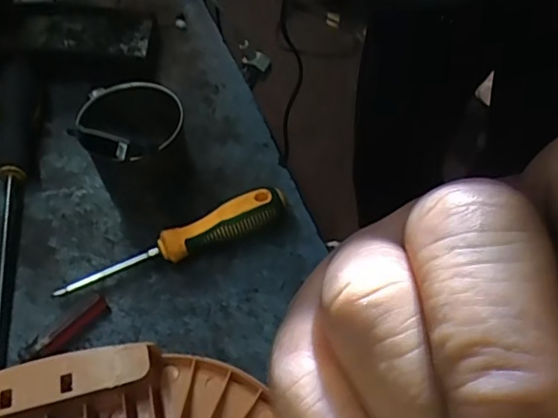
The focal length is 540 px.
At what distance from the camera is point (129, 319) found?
33.9 centimetres

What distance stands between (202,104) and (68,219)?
0.143 m

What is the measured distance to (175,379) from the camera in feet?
0.858

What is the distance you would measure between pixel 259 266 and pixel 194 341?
65mm

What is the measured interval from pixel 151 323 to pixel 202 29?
297mm

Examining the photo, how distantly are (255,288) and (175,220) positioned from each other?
7.8 cm

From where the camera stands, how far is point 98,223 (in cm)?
38.1

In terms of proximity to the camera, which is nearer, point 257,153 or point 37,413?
point 37,413

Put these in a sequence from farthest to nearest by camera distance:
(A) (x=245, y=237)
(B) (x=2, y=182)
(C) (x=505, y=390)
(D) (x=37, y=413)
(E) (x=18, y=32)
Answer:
(E) (x=18, y=32) > (B) (x=2, y=182) > (A) (x=245, y=237) > (D) (x=37, y=413) > (C) (x=505, y=390)

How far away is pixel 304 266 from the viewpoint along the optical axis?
0.362 m

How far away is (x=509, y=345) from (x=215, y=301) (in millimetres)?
279

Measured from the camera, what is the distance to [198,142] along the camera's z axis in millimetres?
423

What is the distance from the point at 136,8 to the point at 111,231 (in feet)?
0.774

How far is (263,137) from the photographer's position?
0.426 metres

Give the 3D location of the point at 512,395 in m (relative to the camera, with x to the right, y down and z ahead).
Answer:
(0.033, 0.027, 0.077)

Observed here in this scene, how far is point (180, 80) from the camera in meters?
0.468

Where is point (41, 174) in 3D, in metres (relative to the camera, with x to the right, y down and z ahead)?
(-0.179, -0.026, 0.405)

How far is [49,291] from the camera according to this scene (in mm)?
349

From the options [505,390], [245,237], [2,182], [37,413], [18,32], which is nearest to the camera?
[505,390]

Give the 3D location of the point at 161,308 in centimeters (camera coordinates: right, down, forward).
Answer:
(-7.5, 6.3, 34.4)

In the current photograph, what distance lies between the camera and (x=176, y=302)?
34.7 cm

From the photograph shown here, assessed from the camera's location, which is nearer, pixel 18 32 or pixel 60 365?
pixel 60 365

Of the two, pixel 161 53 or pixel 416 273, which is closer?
pixel 416 273
